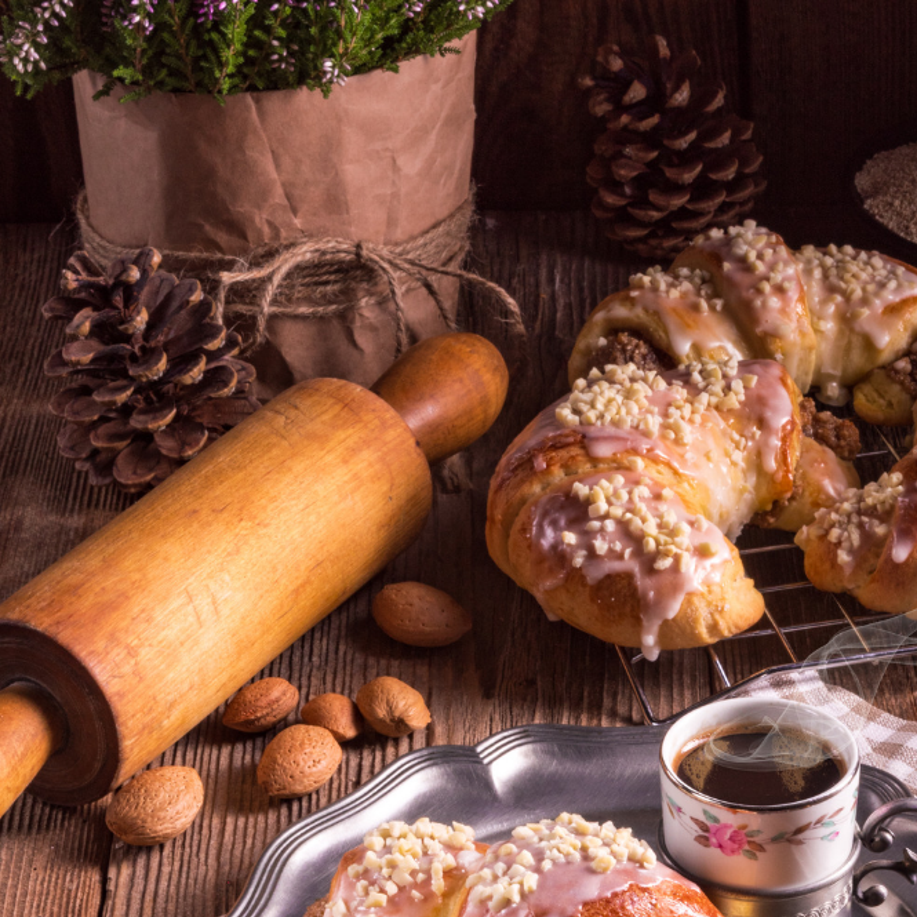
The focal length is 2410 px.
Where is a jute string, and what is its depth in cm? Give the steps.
Position in the image: (326, 276)
Endpoints: (84, 248), (517, 308)
Size in pixels = √((517 − 84)² + (308 − 248)²) = 437 px
Actual size ≈ 17.4 cm
Depth = focal length × actual size / size in pixels = 2410 × 17.4 / 437 = 96.0 cm
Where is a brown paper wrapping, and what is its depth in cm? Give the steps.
Position in the image: (291, 188)
Endpoints: (83, 167), (464, 200)
Size in pixels = √((464 − 83)² + (200 − 167)²) = 382 px
Actual size ≈ 14.9 cm
Depth = focal length × actual size / size in pixels = 2410 × 14.9 / 382 = 94.0 cm
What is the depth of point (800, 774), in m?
0.73
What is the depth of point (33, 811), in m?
0.83
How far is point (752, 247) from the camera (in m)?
0.97
